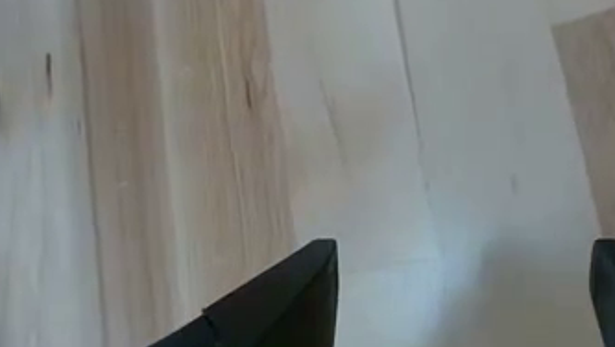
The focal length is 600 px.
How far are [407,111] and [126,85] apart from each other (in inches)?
4.18

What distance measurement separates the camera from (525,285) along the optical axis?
150mm

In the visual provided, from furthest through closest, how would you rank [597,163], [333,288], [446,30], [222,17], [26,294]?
1. [26,294]
2. [222,17]
3. [446,30]
4. [597,163]
5. [333,288]

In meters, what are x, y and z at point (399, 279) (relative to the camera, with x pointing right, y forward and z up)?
(0.026, 0.167, -0.030)

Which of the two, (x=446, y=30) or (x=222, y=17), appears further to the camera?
(x=222, y=17)

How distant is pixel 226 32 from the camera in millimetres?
207

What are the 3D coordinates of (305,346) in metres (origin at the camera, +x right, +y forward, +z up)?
(0.000, 0.085, -0.024)

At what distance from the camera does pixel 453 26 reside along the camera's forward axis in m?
0.169

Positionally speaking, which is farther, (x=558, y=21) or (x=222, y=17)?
(x=222, y=17)

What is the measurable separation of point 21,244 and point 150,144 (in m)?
0.064

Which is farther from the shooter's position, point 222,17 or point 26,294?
point 26,294

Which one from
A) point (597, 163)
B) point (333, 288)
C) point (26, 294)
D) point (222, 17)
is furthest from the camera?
point (26, 294)

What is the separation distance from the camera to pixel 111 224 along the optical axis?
0.218 meters

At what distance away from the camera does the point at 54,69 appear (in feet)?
0.795

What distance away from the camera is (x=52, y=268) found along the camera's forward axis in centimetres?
22.8

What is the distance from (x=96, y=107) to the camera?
22.9 centimetres

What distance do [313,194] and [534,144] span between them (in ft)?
0.221

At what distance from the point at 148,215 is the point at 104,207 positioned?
1.9cm

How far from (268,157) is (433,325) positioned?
73mm

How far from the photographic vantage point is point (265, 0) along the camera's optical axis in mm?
202

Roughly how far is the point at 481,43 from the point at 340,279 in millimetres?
79

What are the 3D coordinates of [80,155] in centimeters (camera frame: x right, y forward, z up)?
(-7.9, 22.9, 0.6)

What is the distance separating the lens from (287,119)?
0.191 meters
